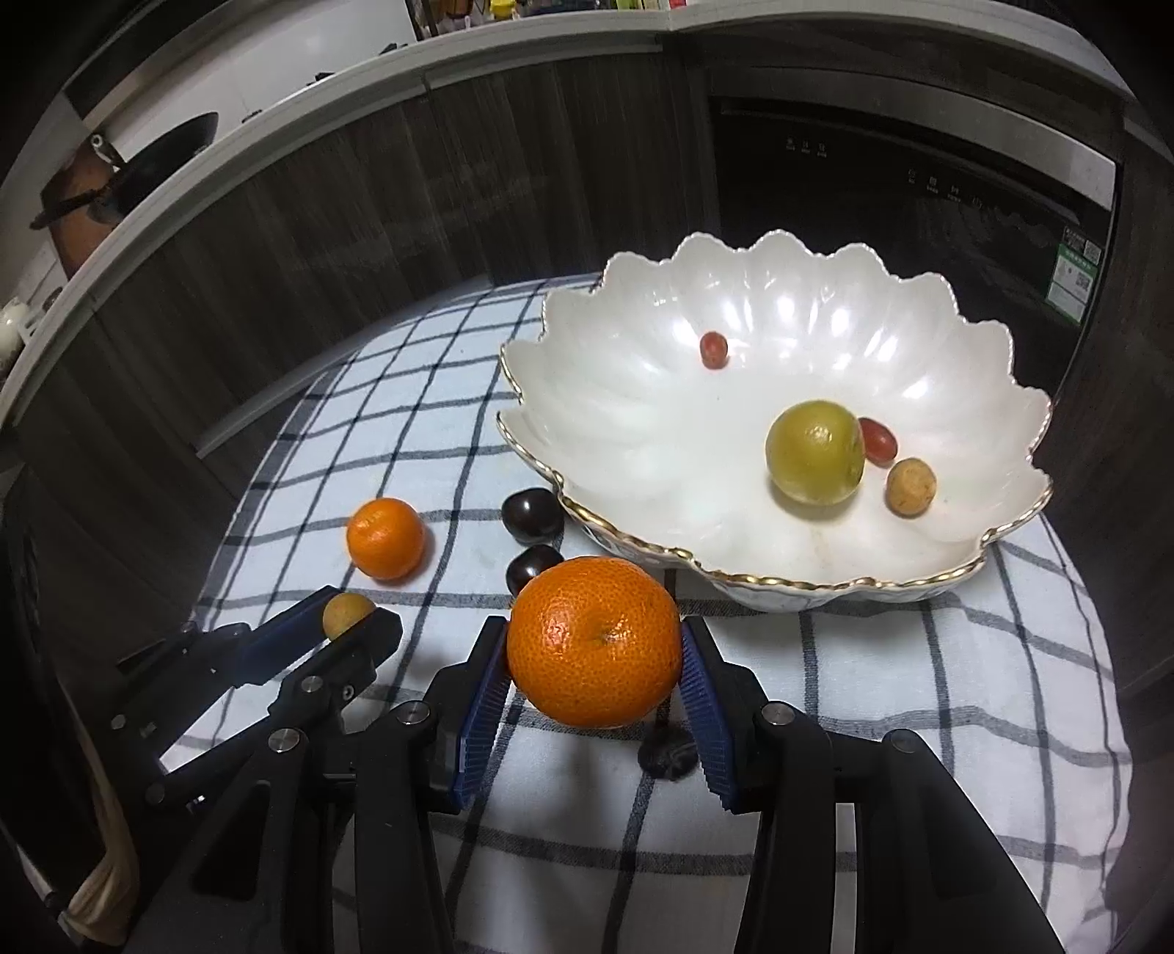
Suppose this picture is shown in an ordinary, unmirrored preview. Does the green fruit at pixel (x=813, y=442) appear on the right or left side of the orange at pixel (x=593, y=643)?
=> Right.
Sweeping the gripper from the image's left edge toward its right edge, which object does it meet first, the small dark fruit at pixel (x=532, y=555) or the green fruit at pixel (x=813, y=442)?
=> The small dark fruit.
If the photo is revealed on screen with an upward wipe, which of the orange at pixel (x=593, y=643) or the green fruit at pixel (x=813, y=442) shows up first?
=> The orange.
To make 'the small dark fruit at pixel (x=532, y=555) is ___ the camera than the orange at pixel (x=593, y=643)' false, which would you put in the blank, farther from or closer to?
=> Closer to.
